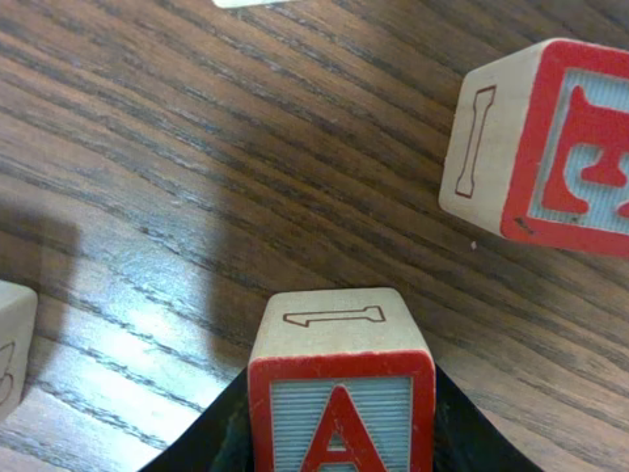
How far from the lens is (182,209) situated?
0.09 meters

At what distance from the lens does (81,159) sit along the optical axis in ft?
0.29

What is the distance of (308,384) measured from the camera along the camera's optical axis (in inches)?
2.63

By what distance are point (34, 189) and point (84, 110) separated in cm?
1.9

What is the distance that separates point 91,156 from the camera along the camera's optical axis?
8.8 cm

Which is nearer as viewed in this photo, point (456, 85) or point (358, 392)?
point (358, 392)

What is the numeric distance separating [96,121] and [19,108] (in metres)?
0.01

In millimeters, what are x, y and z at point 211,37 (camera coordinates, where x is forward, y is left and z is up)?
(84, 20, 39)

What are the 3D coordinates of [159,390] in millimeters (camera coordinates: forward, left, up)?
(99, 36, -35)

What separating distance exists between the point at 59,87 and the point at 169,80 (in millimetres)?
21

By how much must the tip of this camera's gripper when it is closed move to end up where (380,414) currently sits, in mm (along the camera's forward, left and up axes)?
(-28, -7, 6)

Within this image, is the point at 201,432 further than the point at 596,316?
No

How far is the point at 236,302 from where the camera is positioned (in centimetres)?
9.6

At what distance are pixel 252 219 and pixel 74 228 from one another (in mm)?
37

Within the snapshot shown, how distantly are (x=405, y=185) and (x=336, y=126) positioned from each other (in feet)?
0.06

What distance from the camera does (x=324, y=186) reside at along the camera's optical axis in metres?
0.09

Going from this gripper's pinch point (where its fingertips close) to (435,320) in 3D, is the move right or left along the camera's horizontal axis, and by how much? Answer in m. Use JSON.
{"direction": "right", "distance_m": 0.025}

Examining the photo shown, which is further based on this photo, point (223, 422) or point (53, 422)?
point (53, 422)

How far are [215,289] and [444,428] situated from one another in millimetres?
54

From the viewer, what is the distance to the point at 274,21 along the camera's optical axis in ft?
0.28

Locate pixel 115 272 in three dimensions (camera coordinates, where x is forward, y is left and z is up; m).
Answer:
(0.093, 0.043, -0.008)

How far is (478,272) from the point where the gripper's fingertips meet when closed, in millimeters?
43

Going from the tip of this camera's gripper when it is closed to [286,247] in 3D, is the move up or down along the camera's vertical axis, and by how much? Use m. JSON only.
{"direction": "up", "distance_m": 0.031}

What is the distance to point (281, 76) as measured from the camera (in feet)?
0.28

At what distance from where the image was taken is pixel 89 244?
0.301ft
